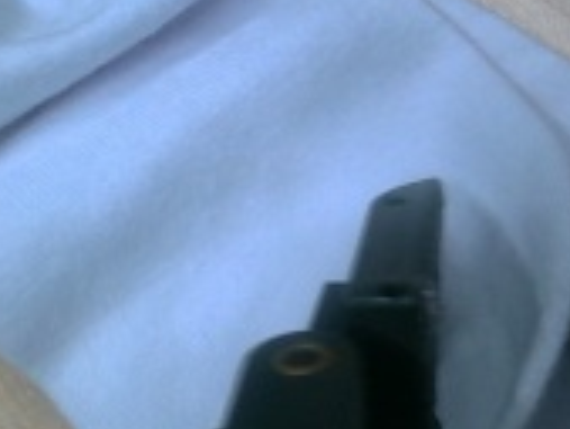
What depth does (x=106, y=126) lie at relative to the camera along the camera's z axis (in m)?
0.118

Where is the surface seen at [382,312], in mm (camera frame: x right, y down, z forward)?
(10, 10, 75)

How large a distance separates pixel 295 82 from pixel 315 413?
0.054m

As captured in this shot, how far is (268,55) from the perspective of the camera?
10.8 centimetres

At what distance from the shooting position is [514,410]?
8.5cm

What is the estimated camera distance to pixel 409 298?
75 millimetres

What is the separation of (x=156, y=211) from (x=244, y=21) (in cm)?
3.1

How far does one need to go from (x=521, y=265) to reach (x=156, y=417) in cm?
5.2

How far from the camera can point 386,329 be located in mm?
75

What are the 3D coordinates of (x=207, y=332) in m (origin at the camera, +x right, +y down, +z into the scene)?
(-0.010, 0.016, 0.103)

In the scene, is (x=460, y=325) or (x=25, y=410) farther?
(x=25, y=410)

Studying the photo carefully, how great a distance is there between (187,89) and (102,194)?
1.9 cm

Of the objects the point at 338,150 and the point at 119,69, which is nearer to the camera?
the point at 338,150

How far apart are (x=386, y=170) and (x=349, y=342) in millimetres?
33

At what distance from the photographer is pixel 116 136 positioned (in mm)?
116

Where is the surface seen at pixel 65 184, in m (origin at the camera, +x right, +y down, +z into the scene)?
(-0.031, -0.004, 0.115)

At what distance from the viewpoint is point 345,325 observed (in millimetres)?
77

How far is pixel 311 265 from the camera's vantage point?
0.100 meters

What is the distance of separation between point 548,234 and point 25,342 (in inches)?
2.90

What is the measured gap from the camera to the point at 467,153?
0.317 feet

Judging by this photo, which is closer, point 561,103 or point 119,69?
point 561,103
